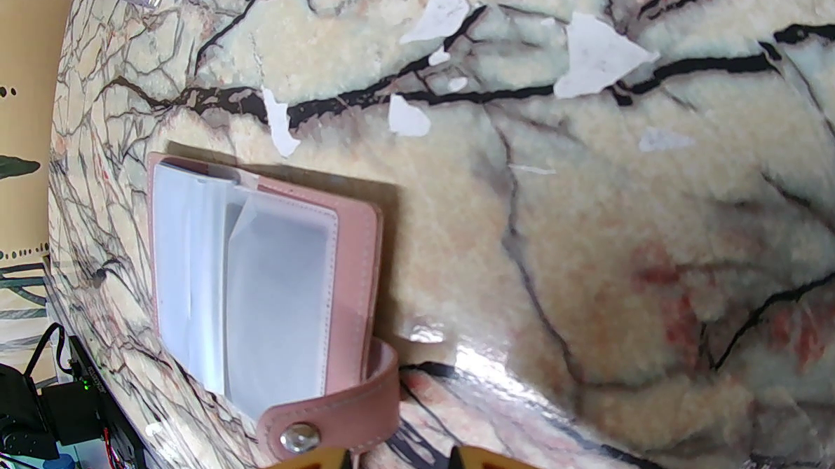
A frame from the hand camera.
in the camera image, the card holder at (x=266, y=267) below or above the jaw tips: above
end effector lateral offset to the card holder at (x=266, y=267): left by 5cm
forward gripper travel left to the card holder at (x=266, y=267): 7cm
